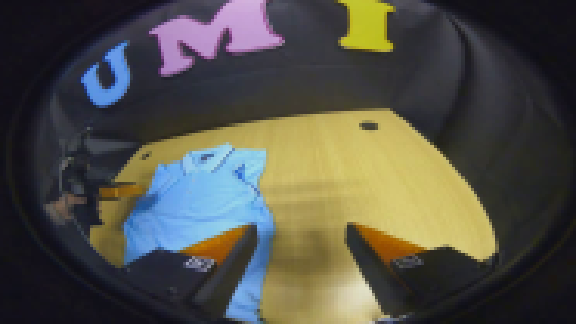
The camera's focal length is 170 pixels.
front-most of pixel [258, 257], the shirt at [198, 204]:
pixel [258, 257]
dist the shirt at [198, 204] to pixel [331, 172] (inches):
12
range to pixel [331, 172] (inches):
13
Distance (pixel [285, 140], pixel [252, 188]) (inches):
8
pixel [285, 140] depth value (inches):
18
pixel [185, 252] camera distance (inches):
3
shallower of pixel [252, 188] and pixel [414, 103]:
pixel [252, 188]
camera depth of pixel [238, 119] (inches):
23
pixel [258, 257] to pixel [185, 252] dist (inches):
7
